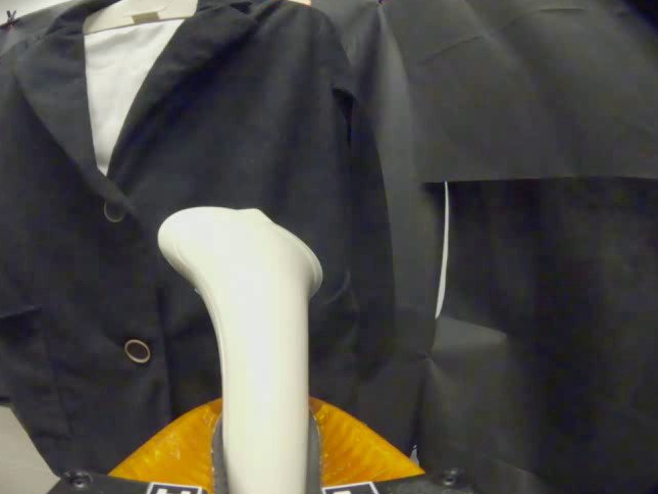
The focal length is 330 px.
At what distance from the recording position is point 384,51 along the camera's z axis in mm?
750

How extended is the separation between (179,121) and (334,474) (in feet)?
0.93

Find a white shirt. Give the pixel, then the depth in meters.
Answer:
[119, 80], 0.215 meters

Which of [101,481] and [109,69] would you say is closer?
[101,481]

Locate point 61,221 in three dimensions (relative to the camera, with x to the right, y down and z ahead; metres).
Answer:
(-0.207, -0.027, 0.195)

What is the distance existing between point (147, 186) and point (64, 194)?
7.3 centimetres

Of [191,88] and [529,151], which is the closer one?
[191,88]

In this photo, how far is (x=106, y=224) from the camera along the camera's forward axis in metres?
0.21

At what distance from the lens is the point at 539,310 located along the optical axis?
55.3cm

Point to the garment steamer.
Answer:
(257, 335)

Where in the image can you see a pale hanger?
[144, 2]

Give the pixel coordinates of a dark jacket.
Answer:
(210,171)

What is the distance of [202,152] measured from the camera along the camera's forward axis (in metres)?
0.24

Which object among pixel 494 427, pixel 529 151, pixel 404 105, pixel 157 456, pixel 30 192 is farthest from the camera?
pixel 404 105

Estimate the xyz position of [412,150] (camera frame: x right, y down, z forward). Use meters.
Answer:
(0.215, -0.273, 0.767)

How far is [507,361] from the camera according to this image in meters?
0.60

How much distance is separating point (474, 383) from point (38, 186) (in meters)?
0.88

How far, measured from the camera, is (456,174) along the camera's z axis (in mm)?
665

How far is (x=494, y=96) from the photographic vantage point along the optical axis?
0.53 metres

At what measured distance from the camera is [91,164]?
197mm

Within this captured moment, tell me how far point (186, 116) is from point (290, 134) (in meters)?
0.09
